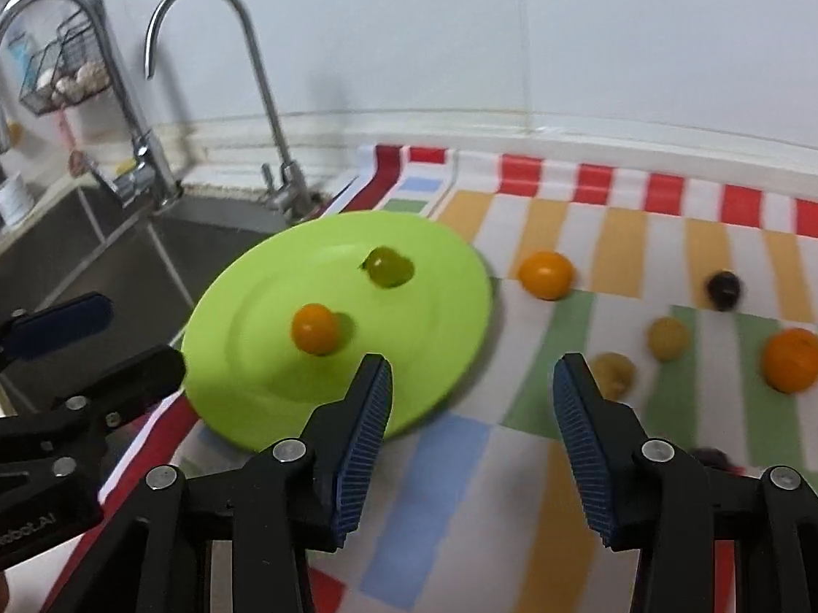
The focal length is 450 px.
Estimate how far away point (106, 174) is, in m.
0.65
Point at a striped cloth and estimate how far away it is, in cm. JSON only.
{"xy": [475, 577], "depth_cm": 16.2}
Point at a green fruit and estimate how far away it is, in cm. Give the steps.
Position in the image: (386, 267)
Edges: (368, 256), (406, 282)
Span in the image = √((406 - 368)² + (282 - 256)²) = 46 px
Physical span ≈ 3.3 cm
Distance = focal length × physical span / span in the image = 450 × 3.3 / 46 = 32.3 cm
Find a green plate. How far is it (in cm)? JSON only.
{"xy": [252, 386], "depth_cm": 25.2}
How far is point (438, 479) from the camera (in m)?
0.20
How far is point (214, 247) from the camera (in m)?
0.43
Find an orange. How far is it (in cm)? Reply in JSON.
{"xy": [795, 353], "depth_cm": 20.2}
